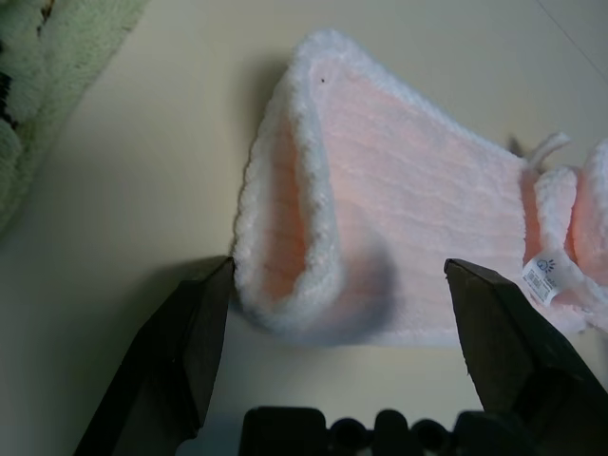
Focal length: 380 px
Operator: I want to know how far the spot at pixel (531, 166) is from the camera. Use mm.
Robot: The spot at pixel (531, 166) sits about 260 mm away.
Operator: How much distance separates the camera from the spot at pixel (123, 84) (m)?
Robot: Its depth is about 0.13 m.
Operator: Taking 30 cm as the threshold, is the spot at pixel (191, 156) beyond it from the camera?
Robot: No
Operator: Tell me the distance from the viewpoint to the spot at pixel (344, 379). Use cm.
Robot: Somewhere near 17 cm.
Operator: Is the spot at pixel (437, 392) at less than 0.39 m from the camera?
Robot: Yes
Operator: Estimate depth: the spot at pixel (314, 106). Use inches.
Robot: That's 5 in.
